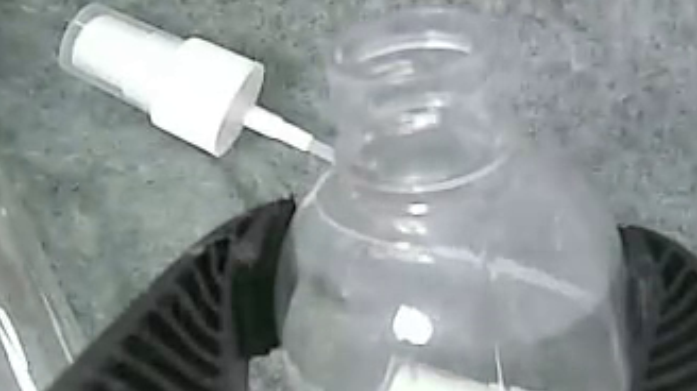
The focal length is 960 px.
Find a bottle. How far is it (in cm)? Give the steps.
Position in the image: (451, 290)
Opposite edges: (279, 304), (619, 304)
Size in the image = 619 - 279 = 340 px
Physical size ≈ 4.5 cm
Depth = focal length × physical size / size in the image = 960 × 4.5 / 340 = 12.7 cm
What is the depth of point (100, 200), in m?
0.221
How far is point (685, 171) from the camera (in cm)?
23.3
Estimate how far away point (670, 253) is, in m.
0.121
